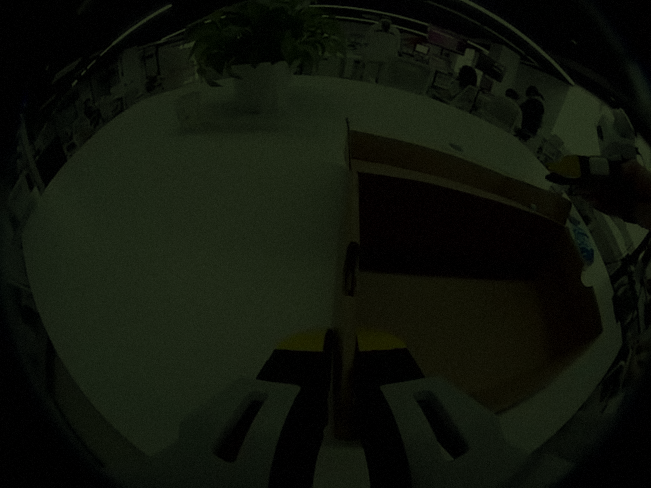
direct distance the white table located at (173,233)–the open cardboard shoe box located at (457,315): 0.313 metres
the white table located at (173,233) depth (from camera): 0.201 metres
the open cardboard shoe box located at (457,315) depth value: 0.172 metres
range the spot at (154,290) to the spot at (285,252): 0.145 metres
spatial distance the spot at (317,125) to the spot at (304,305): 0.356 metres
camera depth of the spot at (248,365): 0.137 metres
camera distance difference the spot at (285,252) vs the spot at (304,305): 0.030 metres
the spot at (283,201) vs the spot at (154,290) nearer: The spot at (154,290)
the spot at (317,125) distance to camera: 0.390 metres
